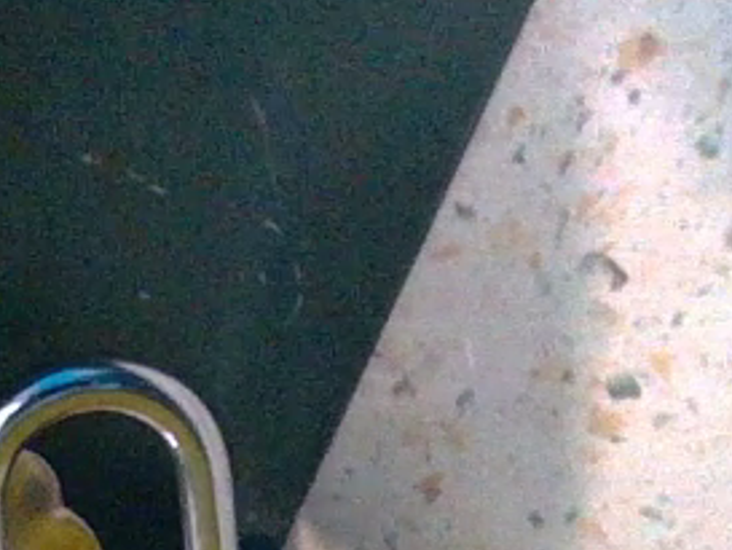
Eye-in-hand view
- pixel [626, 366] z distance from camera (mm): 95
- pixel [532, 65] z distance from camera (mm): 105
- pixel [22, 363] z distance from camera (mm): 73
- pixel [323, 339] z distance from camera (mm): 101
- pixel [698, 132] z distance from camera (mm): 95
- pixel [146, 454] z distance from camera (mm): 90
